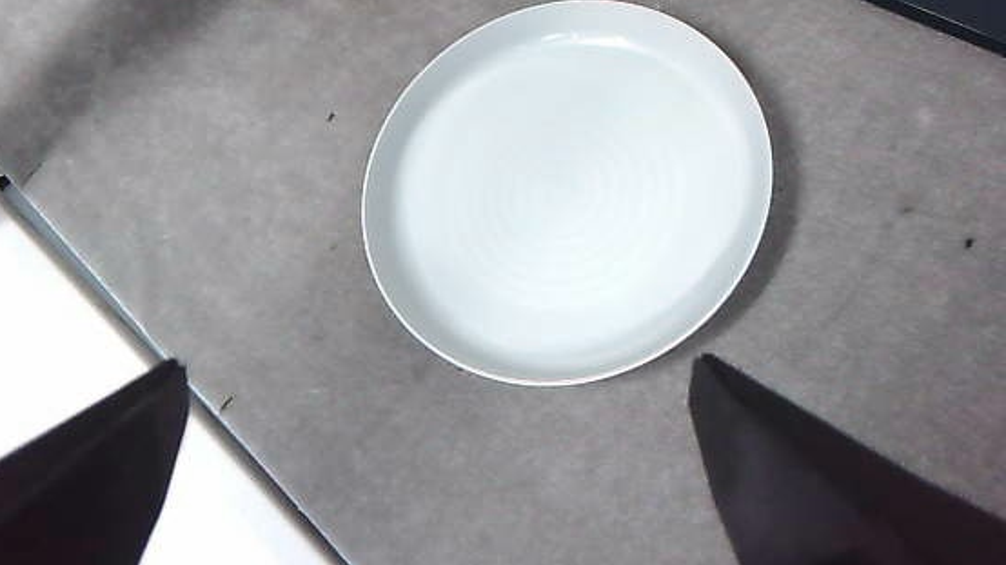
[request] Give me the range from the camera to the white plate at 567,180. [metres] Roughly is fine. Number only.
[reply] 0.38
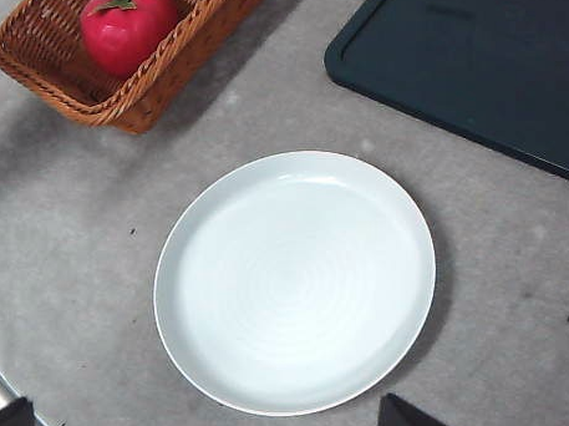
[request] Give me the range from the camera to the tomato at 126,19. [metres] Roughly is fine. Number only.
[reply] 0.44
